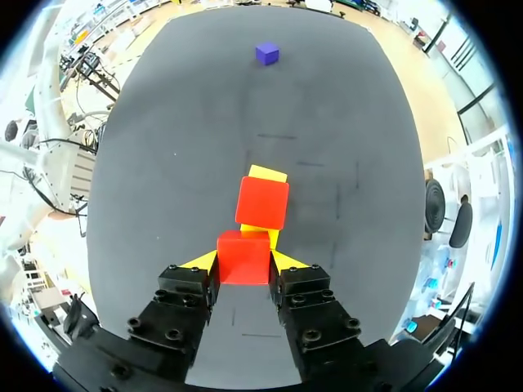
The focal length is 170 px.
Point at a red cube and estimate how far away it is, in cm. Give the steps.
Pixel: (244, 254)
Edge pixels: (218, 258), (270, 258)
Size in pixels = 270 - 218 = 52 px
True size ≈ 3.2 cm
Distance = focal length × true size / size in pixels = 170 × 3.2 / 52 = 10.5 cm
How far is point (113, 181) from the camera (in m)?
0.247
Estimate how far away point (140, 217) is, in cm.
23.3
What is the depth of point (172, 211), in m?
0.230
